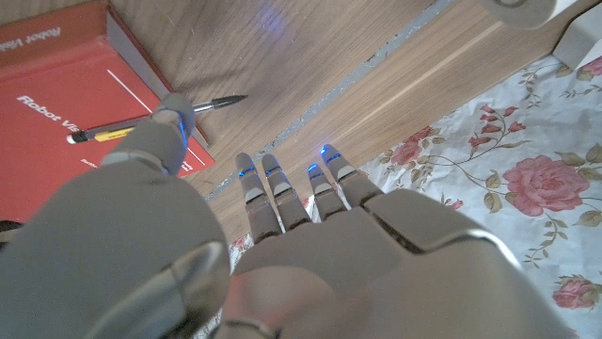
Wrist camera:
Farther one, the point at (343, 127) or the slim mechanical pencil at (115, 128)?
The point at (343, 127)
Farther one, the point at (261, 140) or the point at (58, 77)?
The point at (261, 140)
Farther one, the point at (537, 200) or the point at (134, 112)?
The point at (537, 200)
So how far away from us is the point at (546, 127) in this picture (cm)? No need to be exact. Don't use digits.
Thirty-three centimetres
What is the distance between the slim mechanical pencil at (115, 128) and the point at (537, 200), measured point to point (cm)? No need to be exact. Don't use digits.
Fifty-two centimetres
Depth estimate for the point at (475, 183), please. [cm] No need to be exact. Don't use digits.
Thirty-five centimetres
